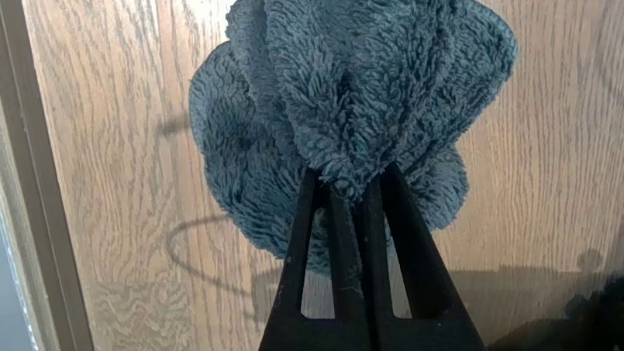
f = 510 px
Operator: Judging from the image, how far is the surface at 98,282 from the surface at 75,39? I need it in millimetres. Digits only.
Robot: 275
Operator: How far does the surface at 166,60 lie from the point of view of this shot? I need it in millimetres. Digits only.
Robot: 485
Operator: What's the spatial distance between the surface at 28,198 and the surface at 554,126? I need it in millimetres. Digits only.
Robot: 521
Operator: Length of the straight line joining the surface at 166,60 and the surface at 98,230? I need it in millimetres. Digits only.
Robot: 209
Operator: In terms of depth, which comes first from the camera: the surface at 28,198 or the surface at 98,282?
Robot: surface at 28,198
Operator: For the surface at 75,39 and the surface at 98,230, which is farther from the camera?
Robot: surface at 98,230
